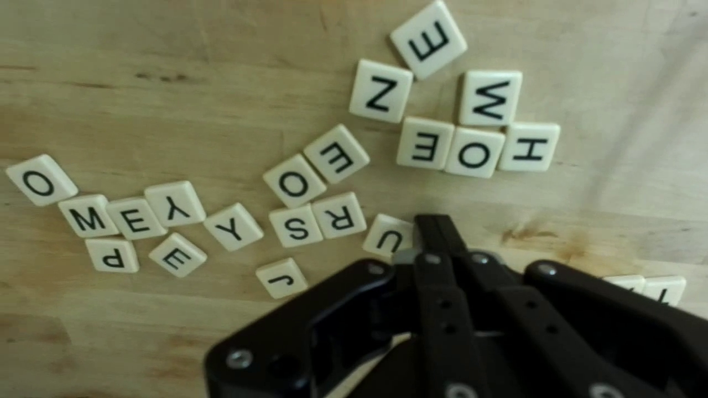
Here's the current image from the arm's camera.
depth of pixel (609, 31)
Tell me briefly.

Roughly 13.1 cm from the viewpoint.

Would you say pixel (167, 205) is behind pixel (341, 35), depth-wise, from the camera's view?

yes

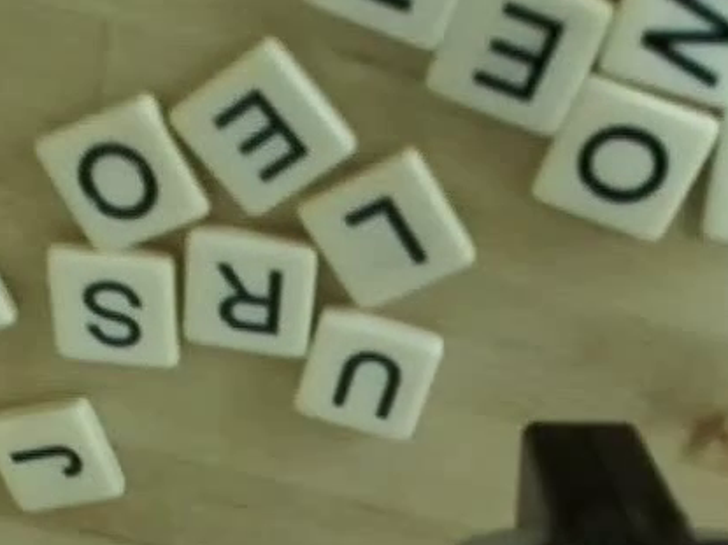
depth of pixel (304, 423)
Tell me briefly.

Roughly 20.2 cm from the viewpoint.

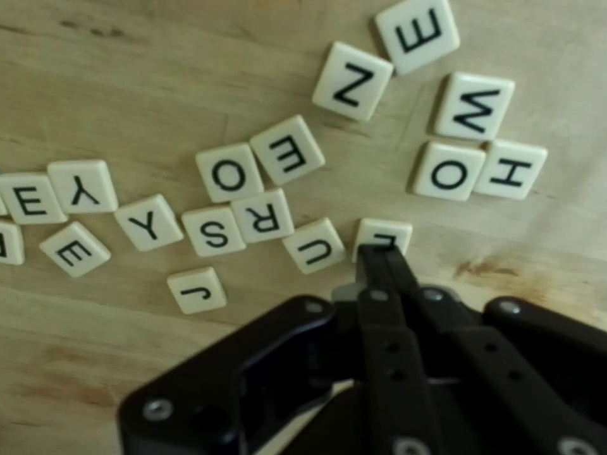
depth of pixel (94, 361)
Tell me briefly.

Roughly 20.9 cm from the viewpoint.

